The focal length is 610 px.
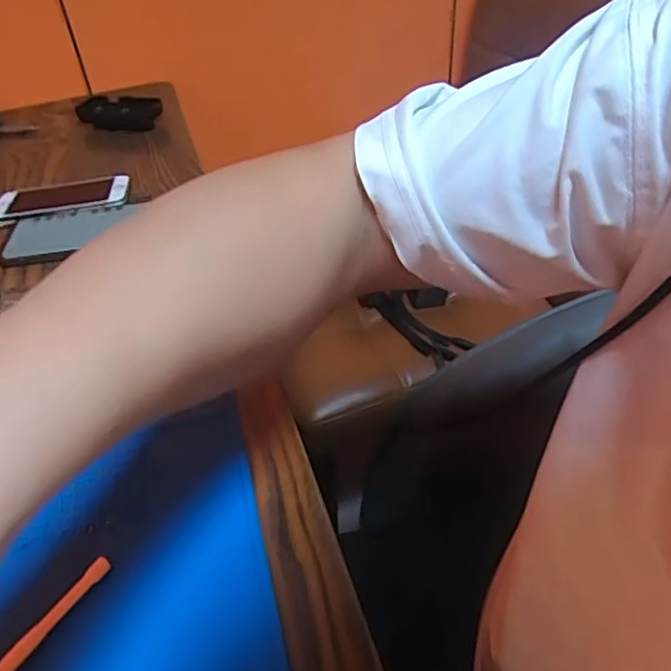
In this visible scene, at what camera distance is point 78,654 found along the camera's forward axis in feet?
0.992

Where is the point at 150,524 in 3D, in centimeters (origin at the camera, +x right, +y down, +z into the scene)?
(-10.5, 10.7, 34.4)

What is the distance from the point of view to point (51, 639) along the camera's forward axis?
12.00 inches

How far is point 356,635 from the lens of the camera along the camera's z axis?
30.3cm

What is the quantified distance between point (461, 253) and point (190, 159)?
0.480m

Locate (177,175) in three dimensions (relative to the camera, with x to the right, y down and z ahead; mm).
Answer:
(-175, -177, 662)

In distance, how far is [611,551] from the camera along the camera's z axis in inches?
12.37

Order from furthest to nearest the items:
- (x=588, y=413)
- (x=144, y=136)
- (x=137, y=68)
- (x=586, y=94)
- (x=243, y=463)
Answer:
(x=137, y=68)
(x=144, y=136)
(x=243, y=463)
(x=588, y=413)
(x=586, y=94)

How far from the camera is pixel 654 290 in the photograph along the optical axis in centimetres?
27.7

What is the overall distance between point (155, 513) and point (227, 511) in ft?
0.133

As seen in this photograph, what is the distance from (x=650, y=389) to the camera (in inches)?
11.56

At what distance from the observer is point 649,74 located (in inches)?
9.19

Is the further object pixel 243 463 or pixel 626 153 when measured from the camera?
pixel 243 463

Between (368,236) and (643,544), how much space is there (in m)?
0.199

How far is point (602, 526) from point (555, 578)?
0.134 ft

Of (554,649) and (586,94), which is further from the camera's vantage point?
(554,649)

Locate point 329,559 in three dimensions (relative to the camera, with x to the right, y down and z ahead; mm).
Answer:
(-3, 120, 331)

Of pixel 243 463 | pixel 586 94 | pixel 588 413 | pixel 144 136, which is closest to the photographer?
pixel 586 94

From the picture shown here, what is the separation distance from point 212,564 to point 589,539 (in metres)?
0.200

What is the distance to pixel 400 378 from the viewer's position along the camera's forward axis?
2.829 feet

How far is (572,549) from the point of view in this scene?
329mm

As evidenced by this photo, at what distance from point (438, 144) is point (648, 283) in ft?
0.370

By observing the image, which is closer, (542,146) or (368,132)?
(542,146)
